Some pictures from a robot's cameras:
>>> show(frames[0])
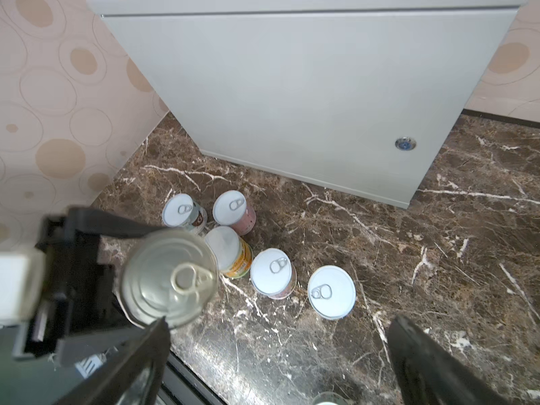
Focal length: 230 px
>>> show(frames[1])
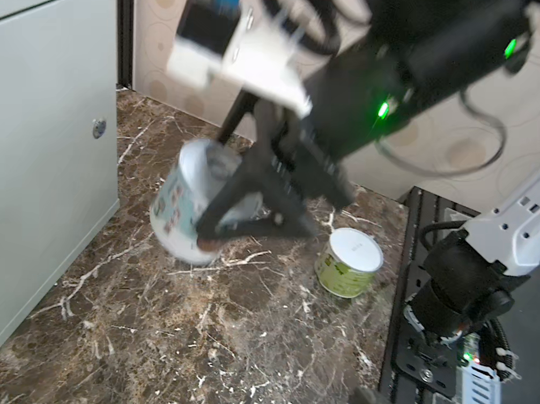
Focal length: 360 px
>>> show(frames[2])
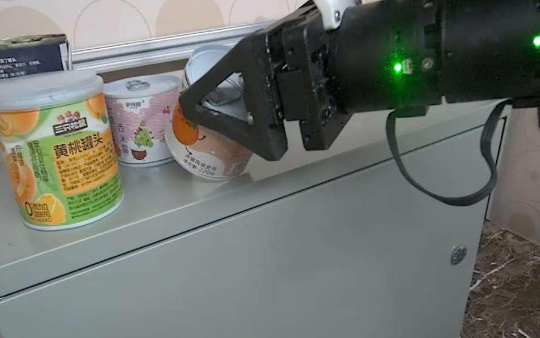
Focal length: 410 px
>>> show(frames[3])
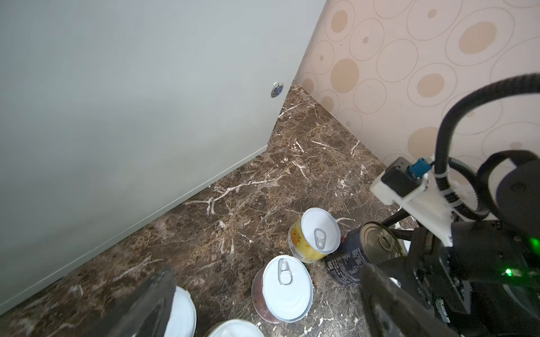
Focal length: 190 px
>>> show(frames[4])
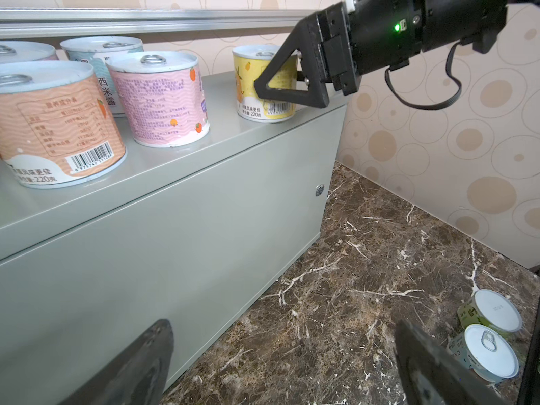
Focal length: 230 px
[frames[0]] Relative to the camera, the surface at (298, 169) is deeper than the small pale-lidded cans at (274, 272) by 10 centimeters.
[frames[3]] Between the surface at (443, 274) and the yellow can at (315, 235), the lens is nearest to the surface at (443, 274).
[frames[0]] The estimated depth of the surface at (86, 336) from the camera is 18 centimeters.
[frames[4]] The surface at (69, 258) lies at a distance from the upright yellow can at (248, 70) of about 22 centimeters.
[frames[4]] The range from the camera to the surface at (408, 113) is 68 centimeters.
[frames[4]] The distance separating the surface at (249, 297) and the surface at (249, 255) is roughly 12 centimeters.
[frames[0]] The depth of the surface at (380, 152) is 34 centimeters.
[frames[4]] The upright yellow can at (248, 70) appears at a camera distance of 24 centimeters.
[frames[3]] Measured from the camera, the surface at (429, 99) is 53 centimeters away.
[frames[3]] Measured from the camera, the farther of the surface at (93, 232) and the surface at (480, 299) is the surface at (480, 299).
